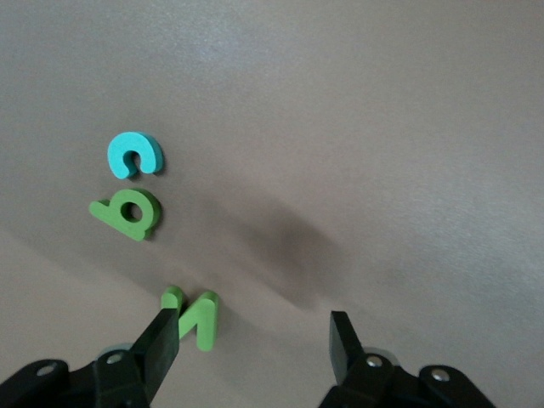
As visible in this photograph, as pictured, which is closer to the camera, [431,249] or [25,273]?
[431,249]

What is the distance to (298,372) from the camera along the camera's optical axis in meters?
0.18

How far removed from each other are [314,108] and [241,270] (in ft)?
0.30

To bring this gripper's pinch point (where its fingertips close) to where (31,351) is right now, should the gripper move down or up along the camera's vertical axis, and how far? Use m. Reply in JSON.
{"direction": "down", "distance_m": 0.025}

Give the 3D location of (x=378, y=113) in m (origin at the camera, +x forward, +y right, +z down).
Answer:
(0.153, 0.048, -0.044)

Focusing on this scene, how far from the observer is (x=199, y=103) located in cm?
16.0

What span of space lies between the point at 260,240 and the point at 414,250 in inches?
3.06

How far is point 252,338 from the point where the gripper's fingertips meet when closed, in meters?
0.02

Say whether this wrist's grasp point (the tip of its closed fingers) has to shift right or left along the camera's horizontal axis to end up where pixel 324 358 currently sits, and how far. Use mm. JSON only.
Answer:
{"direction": "right", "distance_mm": 38}

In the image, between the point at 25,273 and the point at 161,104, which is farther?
the point at 25,273

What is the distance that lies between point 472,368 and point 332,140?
142 mm

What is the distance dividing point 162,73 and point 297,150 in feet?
0.25

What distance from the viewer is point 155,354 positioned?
0.417ft

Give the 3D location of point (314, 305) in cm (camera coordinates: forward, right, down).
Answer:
(17.6, 2.1, 5.2)

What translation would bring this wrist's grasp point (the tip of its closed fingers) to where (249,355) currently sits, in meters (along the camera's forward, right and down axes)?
(0.021, -0.004, 0.021)

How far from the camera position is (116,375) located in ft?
0.35

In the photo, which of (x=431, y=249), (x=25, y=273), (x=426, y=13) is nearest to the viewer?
(x=426, y=13)

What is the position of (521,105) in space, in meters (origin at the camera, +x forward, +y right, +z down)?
(0.146, 0.110, -0.046)

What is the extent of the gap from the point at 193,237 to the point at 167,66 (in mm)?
86

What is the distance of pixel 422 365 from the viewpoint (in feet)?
0.58

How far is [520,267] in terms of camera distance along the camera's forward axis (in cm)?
16.1

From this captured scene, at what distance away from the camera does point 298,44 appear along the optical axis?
15.0cm

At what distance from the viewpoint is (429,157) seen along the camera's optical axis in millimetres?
154

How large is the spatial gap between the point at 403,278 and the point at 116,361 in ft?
0.44

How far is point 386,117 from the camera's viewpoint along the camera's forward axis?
0.15m

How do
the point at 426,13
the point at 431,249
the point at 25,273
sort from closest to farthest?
the point at 426,13 → the point at 431,249 → the point at 25,273
